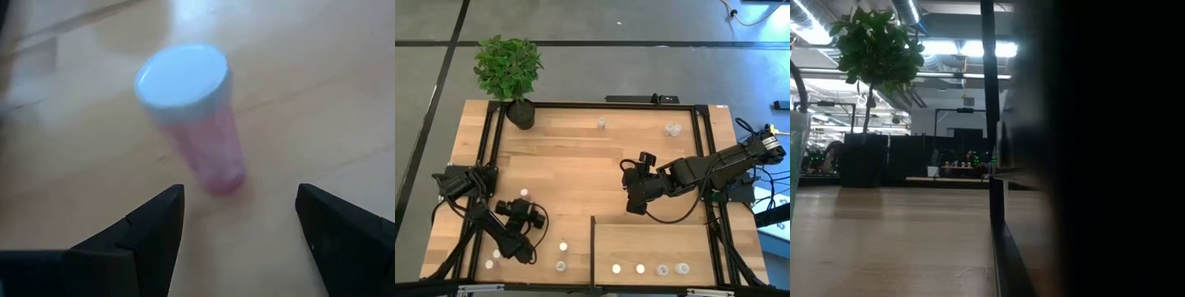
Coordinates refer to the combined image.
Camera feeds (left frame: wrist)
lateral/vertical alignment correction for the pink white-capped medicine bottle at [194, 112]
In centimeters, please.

Translate 1.5 centimetres left and 4.1 centimetres up.

